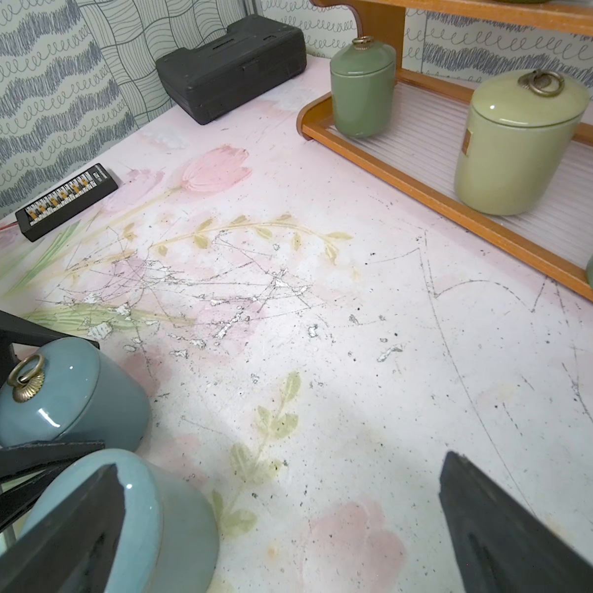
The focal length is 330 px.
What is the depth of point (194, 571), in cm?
19.1
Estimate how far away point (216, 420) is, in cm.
27.0
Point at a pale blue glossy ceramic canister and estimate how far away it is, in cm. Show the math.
Position in the image: (88, 402)
Opposite edges: (70, 440), (73, 337)
Span in pixels = √((73 − 70)² + (440 − 337)²) = 103 px
True span ≈ 6.6 cm
Depth = focal length × true span ÷ span in pixels = 330 × 6.6 ÷ 103 = 21.1 cm
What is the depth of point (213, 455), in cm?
25.5
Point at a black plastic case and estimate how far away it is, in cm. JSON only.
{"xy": [213, 77], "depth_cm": 53.2}
